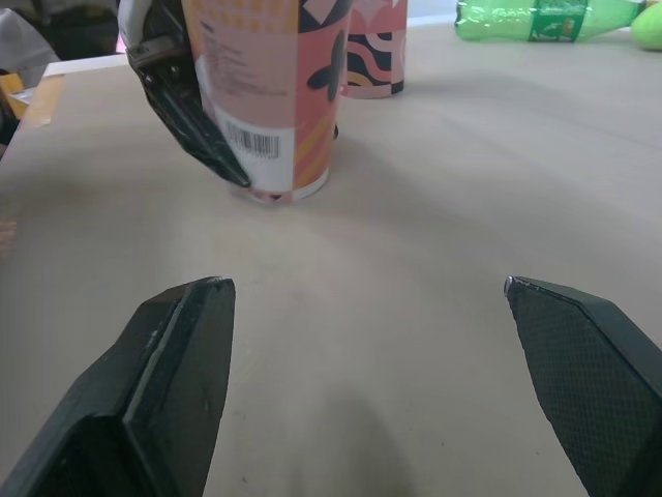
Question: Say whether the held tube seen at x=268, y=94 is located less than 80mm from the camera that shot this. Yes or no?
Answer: no

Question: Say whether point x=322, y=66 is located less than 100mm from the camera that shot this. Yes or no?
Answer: no

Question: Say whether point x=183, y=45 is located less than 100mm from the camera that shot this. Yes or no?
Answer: no

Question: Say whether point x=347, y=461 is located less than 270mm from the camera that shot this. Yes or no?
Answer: yes

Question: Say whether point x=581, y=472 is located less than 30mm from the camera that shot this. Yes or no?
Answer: no

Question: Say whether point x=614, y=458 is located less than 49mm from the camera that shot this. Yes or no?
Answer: no

